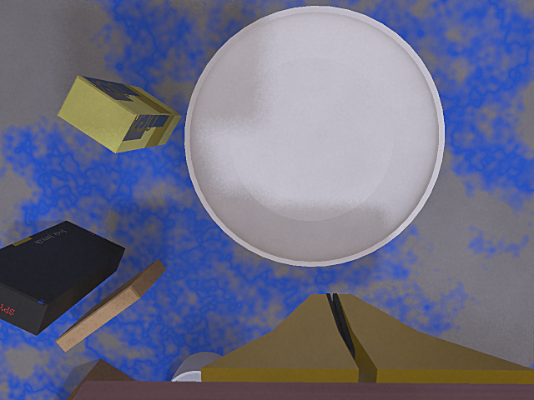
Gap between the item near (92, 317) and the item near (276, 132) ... 1.9 inches
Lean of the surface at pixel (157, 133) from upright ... 0°
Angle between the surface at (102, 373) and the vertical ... 0°
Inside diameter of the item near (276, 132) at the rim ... 5.0 inches
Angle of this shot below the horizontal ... 78°
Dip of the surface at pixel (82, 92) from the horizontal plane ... 0°
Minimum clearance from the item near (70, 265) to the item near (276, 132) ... 2.4 inches
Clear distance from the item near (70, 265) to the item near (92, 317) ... 0.4 inches
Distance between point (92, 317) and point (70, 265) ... 1.2 inches
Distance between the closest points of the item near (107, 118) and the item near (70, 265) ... 2.7 inches
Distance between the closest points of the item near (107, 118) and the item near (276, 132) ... 0.3 inches
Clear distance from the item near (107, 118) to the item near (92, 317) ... 2.7 inches
